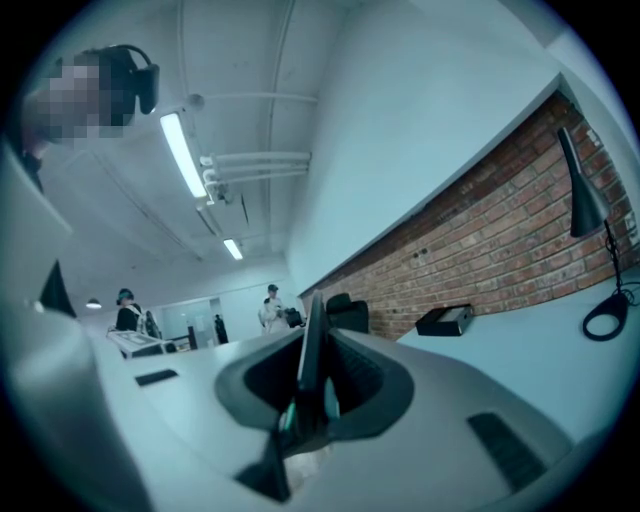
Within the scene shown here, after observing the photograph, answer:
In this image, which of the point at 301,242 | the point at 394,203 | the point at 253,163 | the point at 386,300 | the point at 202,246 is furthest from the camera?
the point at 202,246

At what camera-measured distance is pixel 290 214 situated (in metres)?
3.074

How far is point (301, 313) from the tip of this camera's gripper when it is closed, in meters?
4.499

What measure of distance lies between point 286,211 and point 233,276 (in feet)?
8.847

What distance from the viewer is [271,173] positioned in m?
1.746

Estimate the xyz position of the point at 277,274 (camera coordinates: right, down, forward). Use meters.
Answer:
(-1.310, 0.602, 4.503)

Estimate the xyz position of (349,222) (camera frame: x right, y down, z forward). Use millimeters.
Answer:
(253, -279, 1250)

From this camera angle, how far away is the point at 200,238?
123.58 inches

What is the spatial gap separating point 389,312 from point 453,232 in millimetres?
826

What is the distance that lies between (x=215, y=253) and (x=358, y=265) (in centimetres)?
436.7

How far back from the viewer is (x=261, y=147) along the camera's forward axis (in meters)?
1.761

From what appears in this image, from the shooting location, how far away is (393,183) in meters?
0.760

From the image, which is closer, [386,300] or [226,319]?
[386,300]

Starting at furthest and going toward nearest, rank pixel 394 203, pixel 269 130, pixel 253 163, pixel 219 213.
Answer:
pixel 219 213 → pixel 253 163 → pixel 269 130 → pixel 394 203

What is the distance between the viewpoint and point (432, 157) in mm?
515

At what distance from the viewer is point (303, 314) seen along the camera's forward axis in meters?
4.223

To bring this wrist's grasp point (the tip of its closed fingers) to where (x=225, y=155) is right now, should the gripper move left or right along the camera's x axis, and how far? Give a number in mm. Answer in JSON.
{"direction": "left", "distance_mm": 1049}

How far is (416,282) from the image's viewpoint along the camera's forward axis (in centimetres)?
88.9

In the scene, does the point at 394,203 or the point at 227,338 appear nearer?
the point at 394,203

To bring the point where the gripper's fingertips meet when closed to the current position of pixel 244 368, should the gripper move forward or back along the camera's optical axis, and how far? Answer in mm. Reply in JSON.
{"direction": "back", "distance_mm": 56}

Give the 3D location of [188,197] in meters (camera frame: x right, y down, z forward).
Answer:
(-2.284, -1.002, 2.015)

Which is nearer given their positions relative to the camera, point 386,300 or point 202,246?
point 386,300

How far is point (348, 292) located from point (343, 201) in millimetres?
1065

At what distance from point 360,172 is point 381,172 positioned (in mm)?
207

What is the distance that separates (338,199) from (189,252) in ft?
15.606

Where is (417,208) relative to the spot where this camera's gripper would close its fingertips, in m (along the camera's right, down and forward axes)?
(0.545, -0.310, 0.615)

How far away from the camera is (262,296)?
164.94 inches
